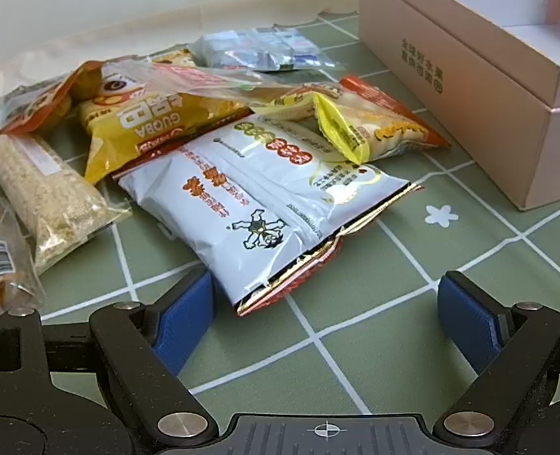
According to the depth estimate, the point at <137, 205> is 20.7 centimetres from the camera.
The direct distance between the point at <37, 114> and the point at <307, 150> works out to 13.1 centimetres.
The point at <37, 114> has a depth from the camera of 20.9 centimetres.
